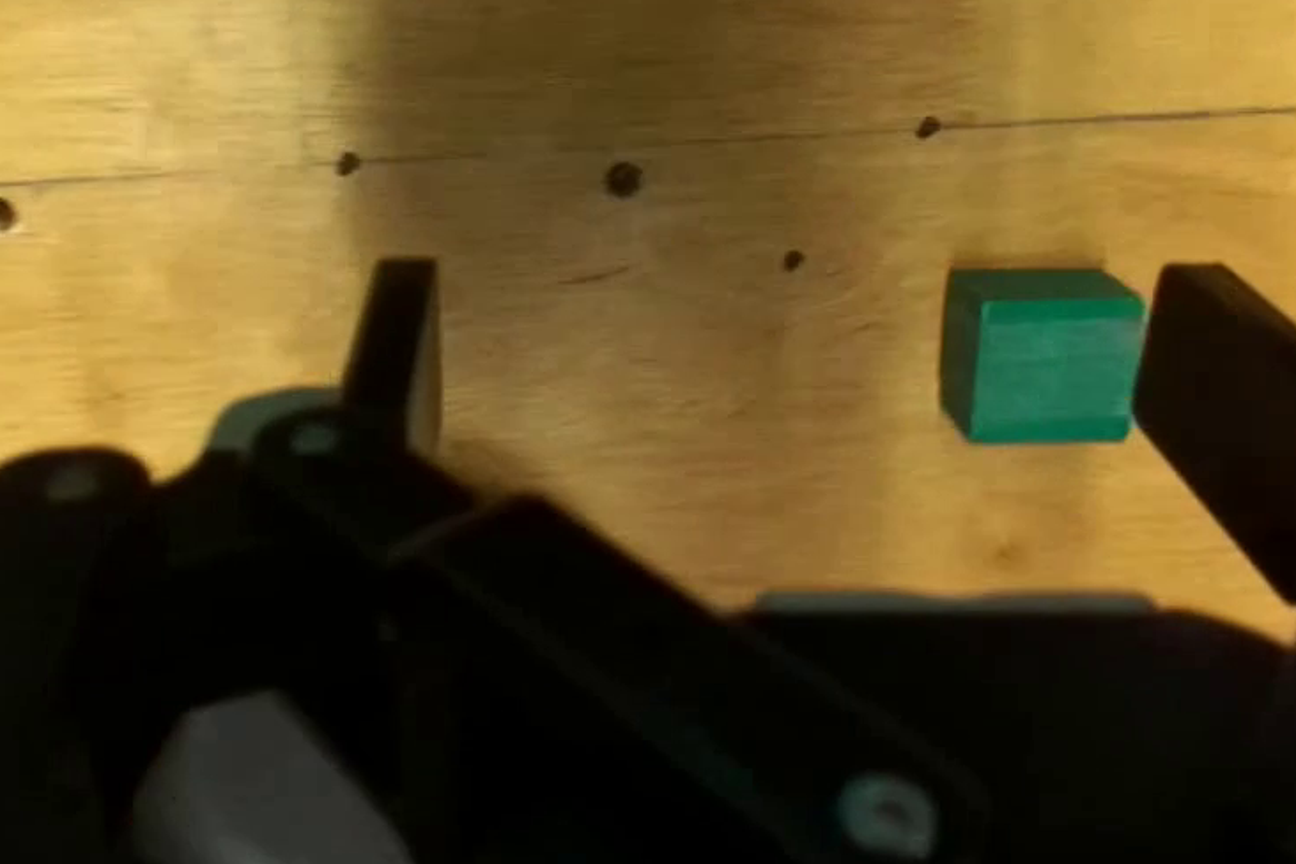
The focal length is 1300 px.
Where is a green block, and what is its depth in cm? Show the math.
Position in the image: (1050, 362)
Opposite edges: (1042, 268), (1042, 443)
Span in pixels = 443 - 268 = 175 px
Physical span ≈ 4.4 cm
Distance from the camera = focal length · physical span / span in pixels = 1300 · 4.4 / 175 = 32.7 cm
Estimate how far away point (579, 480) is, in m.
0.349
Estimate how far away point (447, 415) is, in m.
0.345
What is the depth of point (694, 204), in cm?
33.3
